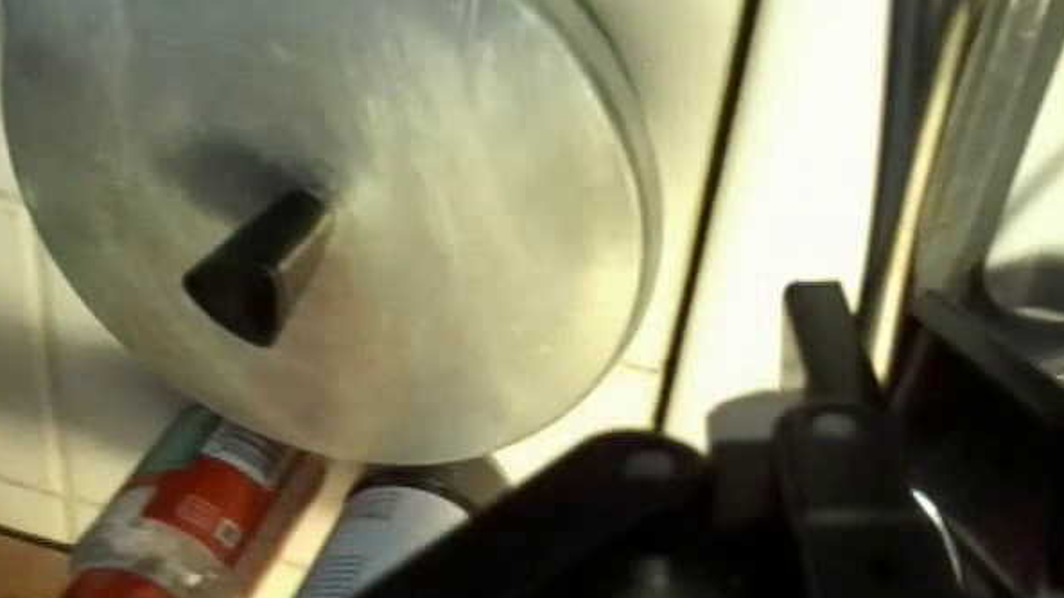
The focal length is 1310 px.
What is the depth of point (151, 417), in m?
0.375
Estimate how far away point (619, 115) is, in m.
0.276
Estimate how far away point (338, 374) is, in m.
0.323
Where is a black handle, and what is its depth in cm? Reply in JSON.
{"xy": [246, 284], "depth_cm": 26.8}
